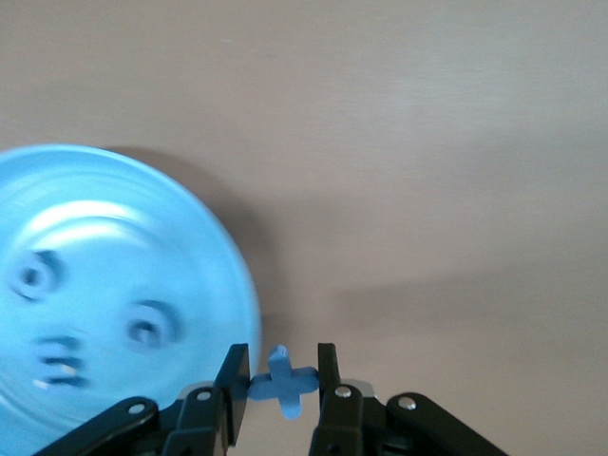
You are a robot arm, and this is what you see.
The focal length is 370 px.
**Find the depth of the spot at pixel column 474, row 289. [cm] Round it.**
22 cm or so.

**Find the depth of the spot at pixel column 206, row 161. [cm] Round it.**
21 cm or so.

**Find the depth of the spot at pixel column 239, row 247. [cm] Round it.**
22 cm or so.

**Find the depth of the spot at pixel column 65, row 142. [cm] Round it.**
21 cm or so.

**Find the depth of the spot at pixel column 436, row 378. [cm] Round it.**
23 cm or so.

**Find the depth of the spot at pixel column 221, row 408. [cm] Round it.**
11 cm or so.

